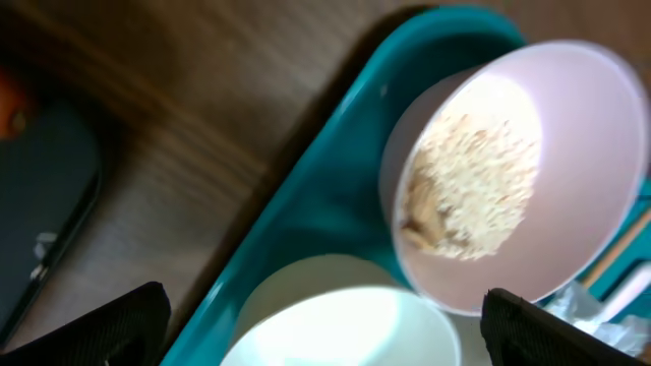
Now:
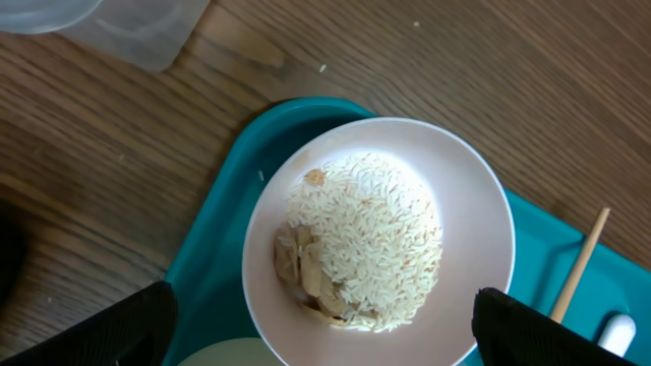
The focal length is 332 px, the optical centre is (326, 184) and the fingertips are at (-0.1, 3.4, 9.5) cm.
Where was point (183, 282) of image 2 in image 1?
[294, 196]
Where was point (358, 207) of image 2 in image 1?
[473, 138]
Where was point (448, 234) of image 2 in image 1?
[544, 175]
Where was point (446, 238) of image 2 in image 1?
[540, 179]
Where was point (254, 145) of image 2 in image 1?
[393, 57]
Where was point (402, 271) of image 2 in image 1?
[497, 206]
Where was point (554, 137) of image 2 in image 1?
out of view
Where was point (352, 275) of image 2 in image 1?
[458, 204]
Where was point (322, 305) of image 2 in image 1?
[428, 231]
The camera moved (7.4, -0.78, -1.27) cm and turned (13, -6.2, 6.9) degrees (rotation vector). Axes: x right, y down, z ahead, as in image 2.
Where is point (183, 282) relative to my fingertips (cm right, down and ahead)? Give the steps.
Same point in image 1: (294, 196)
Lens distortion: small
Without the rotation = (294, 196) rotated by (-13, 6.2, -6.9) degrees = (336, 275)
Parallax in x = 336 - 183 = 153 px
Pixels from centre = 336 - 326 = 10 px
Depth = (focal length * move right - pixels from centre * move ahead) / parallax = (332 * 7.4 - 10 * (-1.27)) / 153 = (2456.8 - (-12.7)) / 153 = 2469.5 / 153 = 16.1 cm
Right of the camera = (x - centre x) * depth / focal length = (183 - 326) * 16.1 / 332 = -6.9 cm
Down from the camera = (y - centre y) * depth / focal length = (282 - 184) * 16.1 / 332 = 4.8 cm
Offset = (right, down, depth) - fingertips = (-6.9, 4.8, 16.1) - (-0.1, 3.4, 9.5) = (-6.8, 1.4, 6.6) cm
Between the fingers? no
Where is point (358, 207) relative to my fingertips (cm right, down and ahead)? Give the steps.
Same point in image 1: (473, 138)
Lens distortion: small
Without the rotation = (473, 138) rotated by (-13, 6.2, -6.9) degrees = (514, 193)
Parallax in x = 514 - 358 = 156 px
Pixels from centre = 514 - 326 = 188 px
Depth = (focal length * move right - pixels from centre * move ahead) / parallax = (332 * 7.4 - 188 * (-1.27)) / 156 = (2456.8 - (-238.76)) / 156 = 2695.56 / 156 = 17.3 cm
Right of the camera = (x - centre x) * depth / focal length = (358 - 326) * 17.3 / 332 = 1.7 cm
Down from the camera = (y - centre y) * depth / focal length = (207 - 184) * 17.3 / 332 = 1.2 cm
Offset = (right, down, depth) - fingertips = (1.7, 1.2, 17.3) - (-0.1, 3.4, 9.5) = (1.8, -2.2, 7.8) cm
Between the fingers? no
